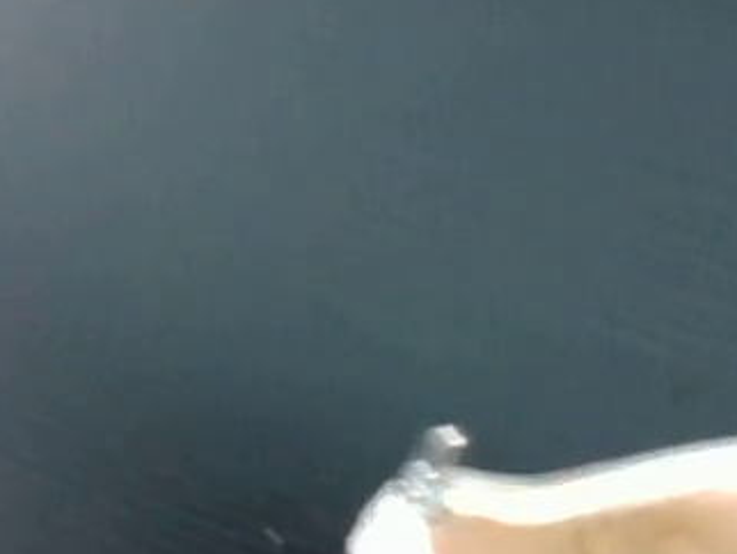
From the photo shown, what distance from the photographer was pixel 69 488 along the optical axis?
15.51 inches

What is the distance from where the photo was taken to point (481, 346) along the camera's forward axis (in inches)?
14.36

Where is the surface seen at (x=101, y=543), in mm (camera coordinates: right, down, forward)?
(-73, 73, 380)

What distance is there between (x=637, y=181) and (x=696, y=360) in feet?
0.19

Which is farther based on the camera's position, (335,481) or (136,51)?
(136,51)

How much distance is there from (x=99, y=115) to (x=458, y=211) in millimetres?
142

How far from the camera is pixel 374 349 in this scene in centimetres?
37.7

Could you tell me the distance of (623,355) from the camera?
347mm

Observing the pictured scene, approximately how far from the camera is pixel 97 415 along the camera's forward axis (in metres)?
0.40

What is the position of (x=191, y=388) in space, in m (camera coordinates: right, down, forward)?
(-0.050, 0.032, 0.395)

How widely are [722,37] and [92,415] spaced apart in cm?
20.7

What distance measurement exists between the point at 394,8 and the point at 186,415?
145 millimetres

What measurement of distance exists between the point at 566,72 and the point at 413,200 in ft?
0.19

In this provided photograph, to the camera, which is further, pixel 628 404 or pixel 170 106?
pixel 170 106

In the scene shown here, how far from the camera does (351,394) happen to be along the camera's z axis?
373 mm

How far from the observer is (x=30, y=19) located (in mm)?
506

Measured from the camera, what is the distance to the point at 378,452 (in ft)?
1.18

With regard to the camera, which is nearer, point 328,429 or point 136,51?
point 328,429

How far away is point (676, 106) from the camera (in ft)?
1.24

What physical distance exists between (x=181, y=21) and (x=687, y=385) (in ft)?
0.74

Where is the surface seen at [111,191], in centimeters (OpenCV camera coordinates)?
(-8.2, -2.7, 44.7)
